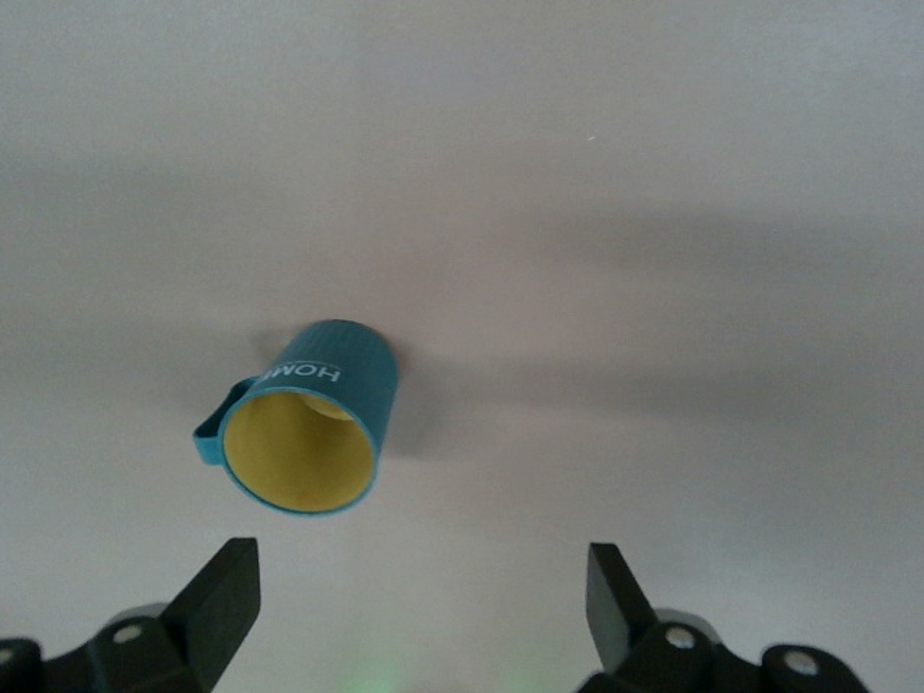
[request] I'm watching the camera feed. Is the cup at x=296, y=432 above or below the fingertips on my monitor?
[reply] above
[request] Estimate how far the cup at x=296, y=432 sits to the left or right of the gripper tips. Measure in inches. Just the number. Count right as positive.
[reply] -3.7
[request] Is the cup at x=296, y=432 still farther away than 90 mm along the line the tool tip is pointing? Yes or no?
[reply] yes
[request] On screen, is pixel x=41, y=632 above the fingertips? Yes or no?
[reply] no
